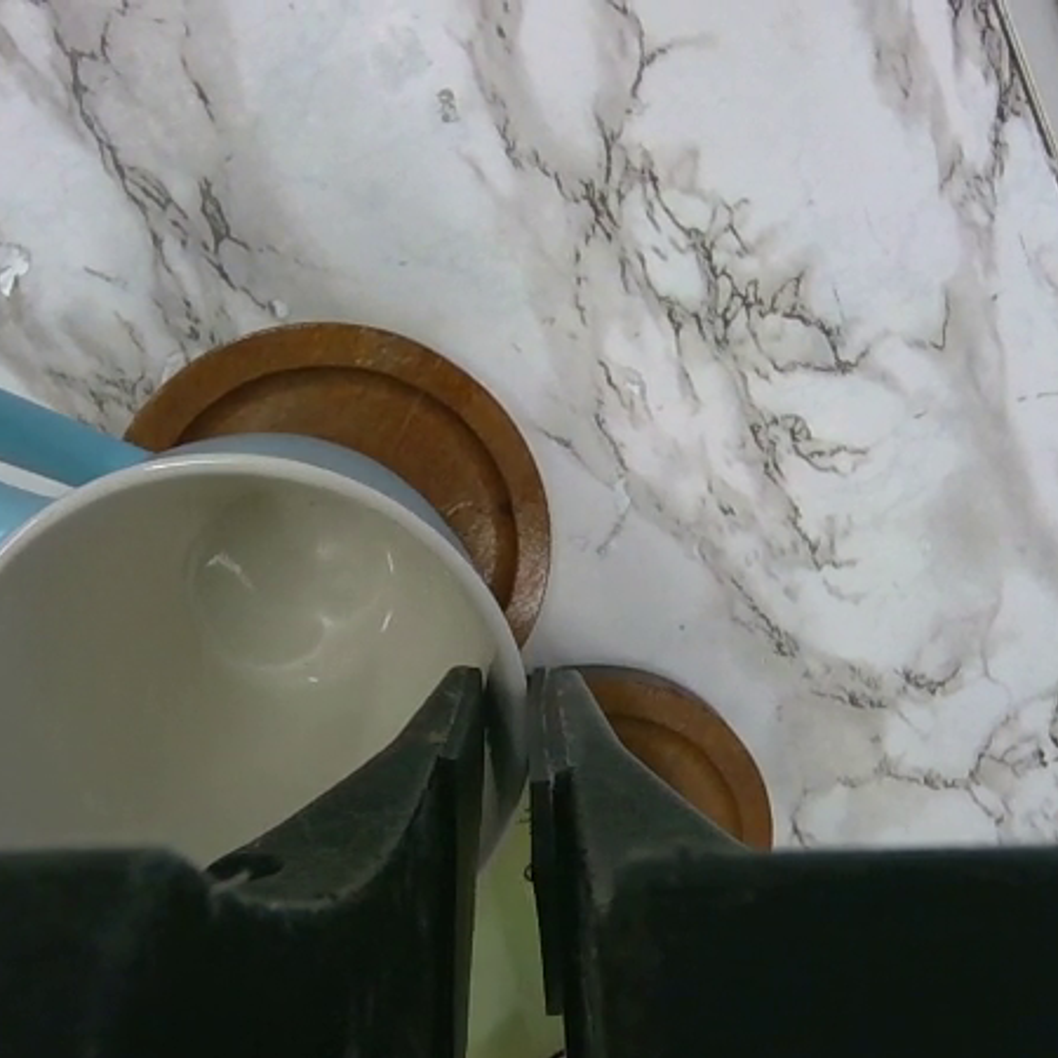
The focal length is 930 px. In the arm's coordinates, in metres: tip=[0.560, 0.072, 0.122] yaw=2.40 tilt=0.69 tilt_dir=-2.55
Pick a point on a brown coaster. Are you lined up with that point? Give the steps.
Brown coaster: pixel (386, 424)
Going straight down, the gripper lands at: (447, 558)
Offset right in the picture ~ -0.015 m
Offset up in the picture ~ 0.035 m
Picture right, in the arm's axes = (cos(yaw), sin(yaw)) = (cos(2.40), sin(2.40)) = (-0.737, 0.675)
Picture up, in the arm's axes = (-sin(yaw), cos(yaw)) = (-0.675, -0.737)
Move = offset right * picture right + offset up * picture up = -0.015 * (-0.737, 0.675) + 0.035 * (-0.675, -0.737) = (-0.013, -0.036) m
Goal = tip + move = (0.560, 0.072) + (-0.013, -0.036) = (0.547, 0.036) m
Distance to move = sqrt((-0.013)**2 + (-0.036)**2) = 0.038 m
Lined up (within 0.02 m)? 0.038 >= 0.02, so no
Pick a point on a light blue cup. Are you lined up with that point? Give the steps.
Light blue cup: pixel (198, 661)
Going straight down, the gripper lands at: (447, 558)
Offset right in the picture ~ -0.056 m
Offset up in the picture ~ -0.009 m
Picture right, in the arm's axes = (cos(yaw), sin(yaw)) = (cos(2.40), sin(2.40)) = (-0.737, 0.675)
Picture up, in the arm's axes = (-sin(yaw), cos(yaw)) = (-0.675, -0.737)
Move = offset right * picture right + offset up * picture up = -0.056 * (-0.737, 0.675) + (-0.009) * (-0.675, -0.737) = (0.047, -0.031) m
Goal = tip + move = (0.560, 0.072) + (0.047, -0.031) = (0.607, 0.041) m
Distance to move = sqrt(0.047**2 + (-0.031)**2) = 0.056 m
Lined up (within 0.02 m)? 0.056 >= 0.02, so no
